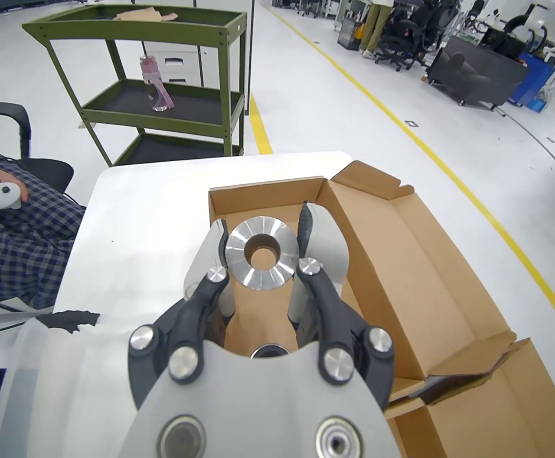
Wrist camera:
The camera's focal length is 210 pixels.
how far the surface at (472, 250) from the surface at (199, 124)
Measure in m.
1.551
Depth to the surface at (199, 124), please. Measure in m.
0.804
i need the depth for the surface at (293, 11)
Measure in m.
4.541
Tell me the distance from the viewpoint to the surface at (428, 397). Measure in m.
0.197
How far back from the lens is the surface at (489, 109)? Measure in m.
2.432
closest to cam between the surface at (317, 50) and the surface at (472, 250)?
surface at (472, 250)
